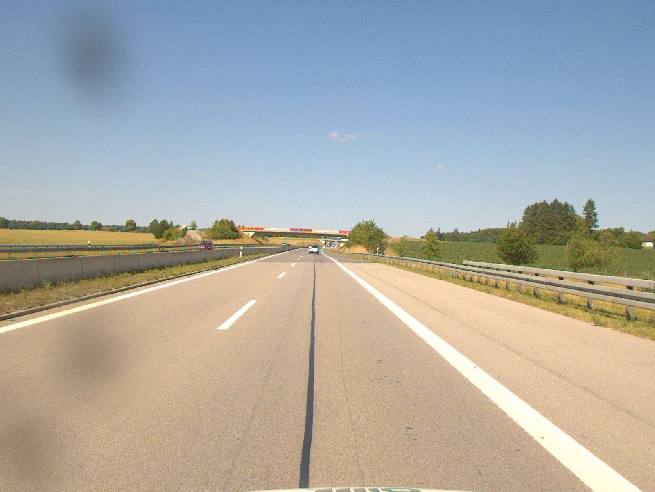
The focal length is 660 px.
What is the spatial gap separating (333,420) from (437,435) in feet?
3.25

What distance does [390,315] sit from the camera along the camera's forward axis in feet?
47.0

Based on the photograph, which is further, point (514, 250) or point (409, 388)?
point (514, 250)

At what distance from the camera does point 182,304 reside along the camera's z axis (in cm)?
1629

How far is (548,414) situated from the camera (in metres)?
6.03

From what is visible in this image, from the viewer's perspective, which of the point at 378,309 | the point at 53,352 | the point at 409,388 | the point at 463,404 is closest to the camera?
the point at 463,404

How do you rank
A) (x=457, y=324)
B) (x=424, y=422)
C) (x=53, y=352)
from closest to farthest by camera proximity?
(x=424, y=422) → (x=53, y=352) → (x=457, y=324)

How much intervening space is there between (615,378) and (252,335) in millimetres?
5552

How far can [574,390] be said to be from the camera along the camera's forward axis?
7.06 m

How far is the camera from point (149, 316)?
13542 millimetres

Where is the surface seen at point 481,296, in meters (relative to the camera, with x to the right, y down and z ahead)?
(4.62, 1.44, 19.84)

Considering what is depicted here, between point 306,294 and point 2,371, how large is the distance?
12.2m

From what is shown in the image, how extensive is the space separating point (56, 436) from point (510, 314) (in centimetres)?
1138

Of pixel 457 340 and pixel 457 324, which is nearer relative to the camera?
pixel 457 340

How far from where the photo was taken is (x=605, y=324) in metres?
13.1

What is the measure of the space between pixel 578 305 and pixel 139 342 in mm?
11598

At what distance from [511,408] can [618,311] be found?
35.4ft

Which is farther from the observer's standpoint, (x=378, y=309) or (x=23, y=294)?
(x=23, y=294)

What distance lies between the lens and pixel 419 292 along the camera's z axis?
20939 mm

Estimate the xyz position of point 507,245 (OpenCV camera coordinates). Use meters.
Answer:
(21.21, -0.02, 77.55)

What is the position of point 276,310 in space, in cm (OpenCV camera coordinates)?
(-116, 141, 1507)

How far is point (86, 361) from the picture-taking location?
27.6ft

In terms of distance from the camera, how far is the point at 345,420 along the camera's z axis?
19.2ft
